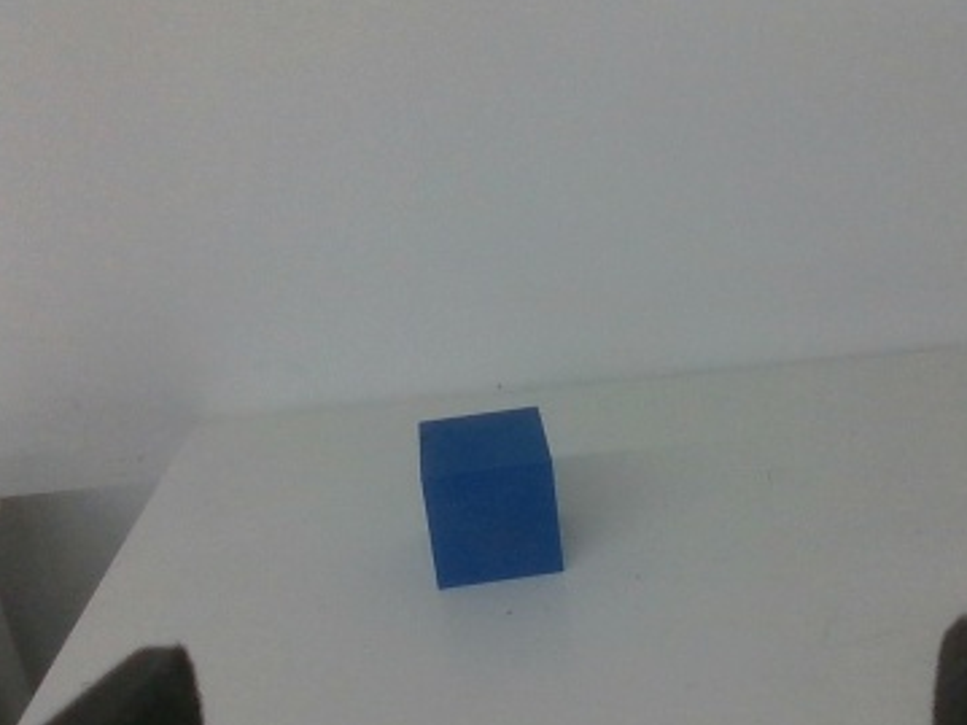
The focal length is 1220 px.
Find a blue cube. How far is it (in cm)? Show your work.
Position in the image: (486, 451)
Opposite edges: (479, 416), (502, 579)
Span in the image = √((502 − 479)² + (579 − 416)²) = 165 px
True span ≈ 6.9 cm
Depth = focal length × true span / span in the image = 1220 × 6.9 / 165 = 51.0 cm
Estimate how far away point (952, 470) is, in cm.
53.6
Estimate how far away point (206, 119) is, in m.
0.60
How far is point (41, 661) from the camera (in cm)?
74.5
